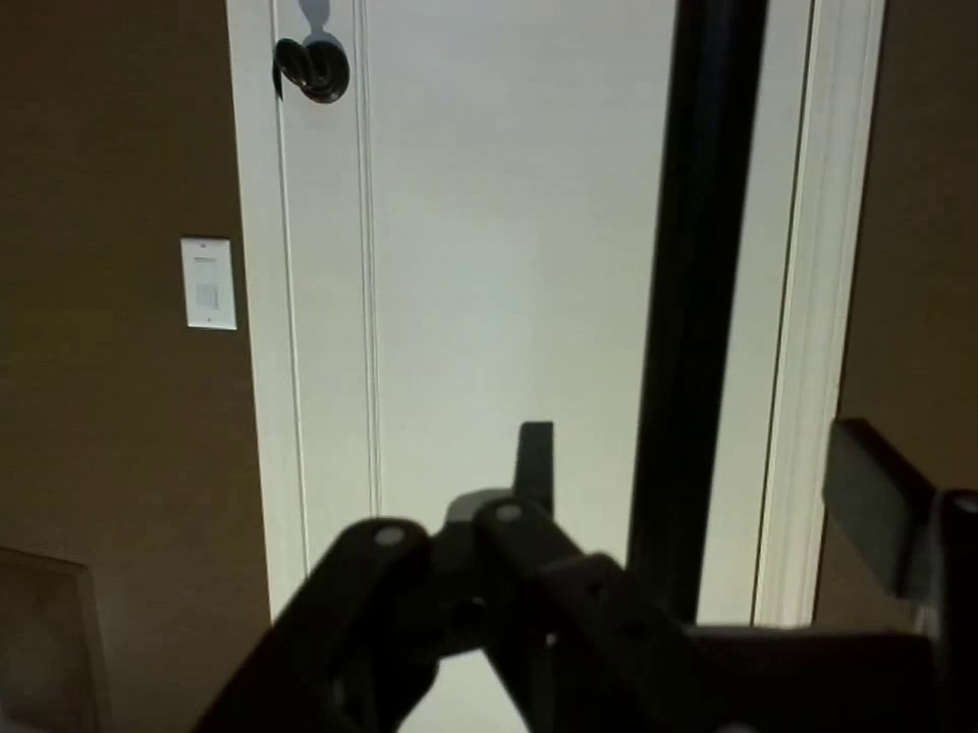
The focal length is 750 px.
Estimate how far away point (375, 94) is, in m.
0.851
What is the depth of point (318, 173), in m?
0.892
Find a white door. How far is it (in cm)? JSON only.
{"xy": [512, 256], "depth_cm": 84.9}
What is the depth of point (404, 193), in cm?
86.8
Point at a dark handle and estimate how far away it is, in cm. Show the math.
Pixel: (311, 69)
Endpoints: (311, 99), (312, 41)
Size in pixels = sqrt((312 - 311)^2 + (99 - 41)^2) = 58 px
Physical size: about 6.4 cm
Depth = focal length * physical size / size in pixels = 750 * 6.4 / 58 = 82.8 cm
